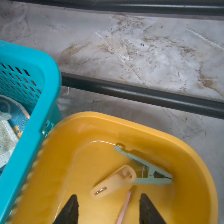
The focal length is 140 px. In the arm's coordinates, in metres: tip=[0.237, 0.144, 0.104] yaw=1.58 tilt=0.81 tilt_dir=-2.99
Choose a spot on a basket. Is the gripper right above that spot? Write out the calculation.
Basket: pixel (46, 85)
Going straight down, the gripper lands at: (120, 189)
Offset right in the picture ≈ -0.051 m
Offset up in the picture ≈ 0.081 m
Picture right, in the arm's axes = (cos(yaw), sin(yaw)) = (cos(1.58), sin(1.58)) = (-0.009, 1.000)
Picture up, in the arm's axes = (-sin(yaw), cos(yaw)) = (-1.000, -0.009)
Move = offset right × picture right + offset up × picture up = -0.051 × (-0.009, 1.000) + 0.081 × (-1.000, -0.009) = (-0.081, -0.052) m
Goal = tip + move = (0.237, 0.144) + (-0.081, -0.052) = (0.156, 0.092) m
Distance to move = √((-0.081)² + (-0.052)²) = 0.096 m
Lined up (within 0.02 m)? 0.096 ≥ 0.02, so no
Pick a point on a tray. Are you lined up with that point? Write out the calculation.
Tray: pixel (199, 171)
Going straight down, the gripper lands at: (120, 189)
Offset right in the picture ≈ 0.074 m
Offset up in the picture ≈ 0.020 m
Picture right, in the arm's axes = (cos(yaw), sin(yaw)) = (cos(1.58), sin(1.58)) = (-0.009, 1.000)
Picture up, in the arm's axes = (-sin(yaw), cos(yaw)) = (-1.000, -0.009)
Move = offset right × picture right + offset up × picture up = 0.074 × (-0.009, 1.000) + 0.020 × (-1.000, -0.009) = (-0.021, 0.074) m
Goal = tip + move = (0.237, 0.144) + (-0.021, 0.074) = (0.216, 0.218) m
Distance to move = √((-0.021)² + 0.074²) = 0.077 m
Lined up (within 0.02 m)? 0.077 ≥ 0.02, so no
